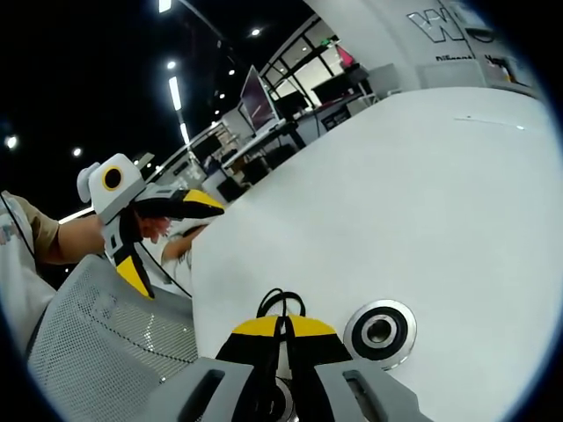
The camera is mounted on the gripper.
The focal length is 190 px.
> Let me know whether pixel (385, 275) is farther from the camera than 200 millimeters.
No
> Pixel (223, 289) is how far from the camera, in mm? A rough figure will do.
Pixel (223, 289) is at a depth of 221 millimeters.
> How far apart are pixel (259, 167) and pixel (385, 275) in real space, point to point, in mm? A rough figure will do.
The segment joining pixel (259, 167) and pixel (385, 275) has a length of 2963 millimeters.
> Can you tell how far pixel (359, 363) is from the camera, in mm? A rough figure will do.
The camera sees pixel (359, 363) at a depth of 49 millimeters.
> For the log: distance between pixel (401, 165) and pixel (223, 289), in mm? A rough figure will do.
Between pixel (401, 165) and pixel (223, 289), the distance is 291 millimeters.
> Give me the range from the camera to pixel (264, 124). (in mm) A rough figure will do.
From the lens, pixel (264, 124) is about 658 millimeters away.
